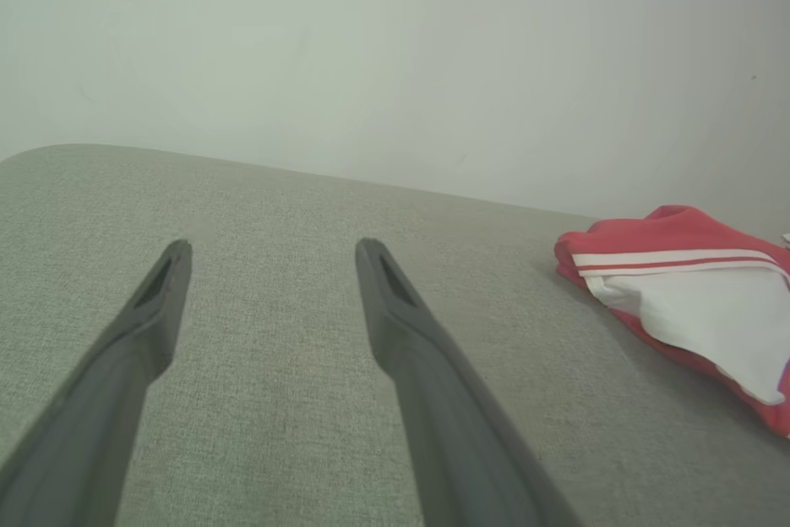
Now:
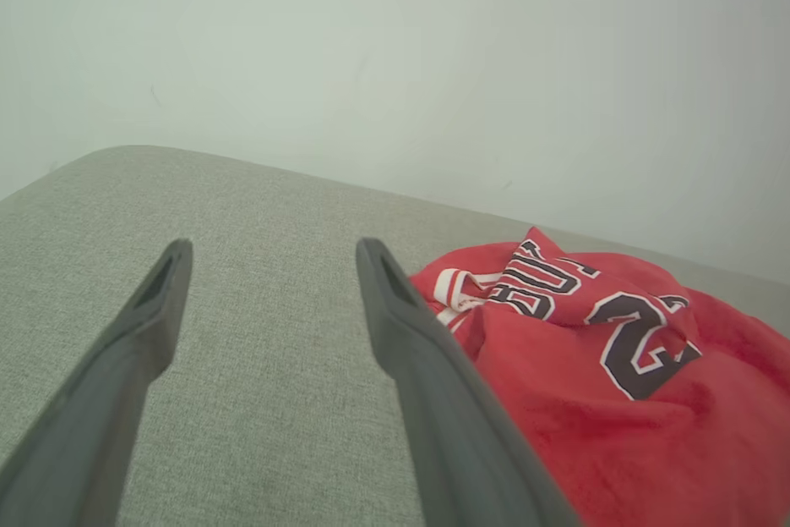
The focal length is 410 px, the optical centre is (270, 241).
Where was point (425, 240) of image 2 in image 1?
[372, 227]
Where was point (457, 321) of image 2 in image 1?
hidden
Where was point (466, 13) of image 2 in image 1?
out of view
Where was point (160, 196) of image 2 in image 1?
[84, 201]
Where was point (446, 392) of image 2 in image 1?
on the gripper
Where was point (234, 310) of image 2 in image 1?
hidden
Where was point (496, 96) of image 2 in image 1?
[442, 70]
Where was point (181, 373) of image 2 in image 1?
hidden
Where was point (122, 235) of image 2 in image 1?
[35, 250]
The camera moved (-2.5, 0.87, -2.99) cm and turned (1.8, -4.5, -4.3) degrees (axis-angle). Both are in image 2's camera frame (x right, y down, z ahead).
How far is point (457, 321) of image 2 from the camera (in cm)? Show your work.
Match in image 1: hidden, so can't triangulate
Estimated depth ≈ 27.0 cm
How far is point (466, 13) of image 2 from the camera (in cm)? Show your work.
Match in image 1: out of view, so can't triangulate
Estimated depth ≈ 54.9 cm
